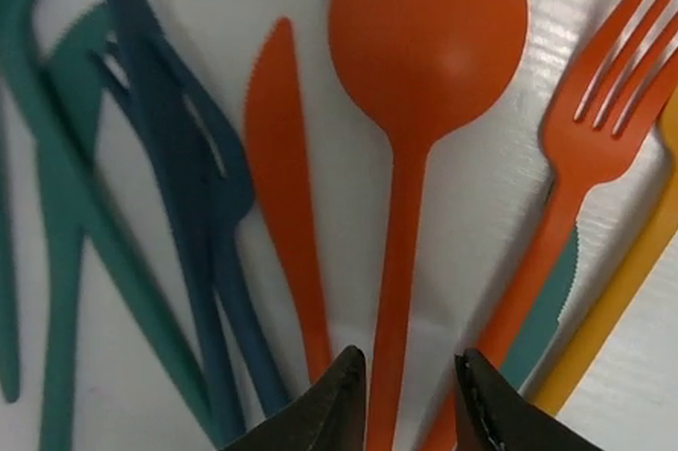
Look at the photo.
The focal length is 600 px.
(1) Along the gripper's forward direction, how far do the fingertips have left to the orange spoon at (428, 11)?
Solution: around 4 cm
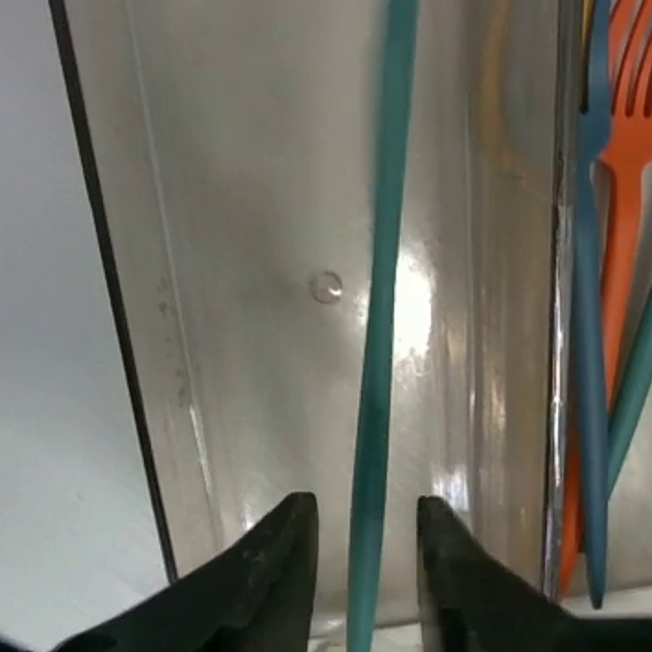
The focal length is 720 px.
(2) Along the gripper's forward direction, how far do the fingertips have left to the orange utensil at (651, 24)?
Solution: around 9 cm
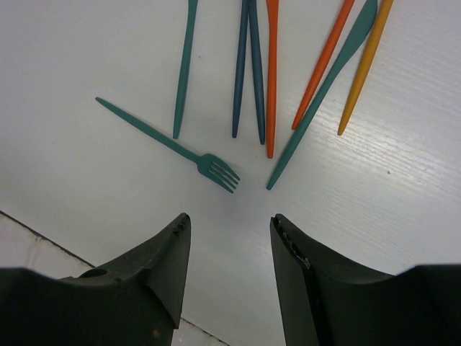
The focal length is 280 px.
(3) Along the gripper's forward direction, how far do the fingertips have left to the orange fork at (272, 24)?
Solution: around 18 cm
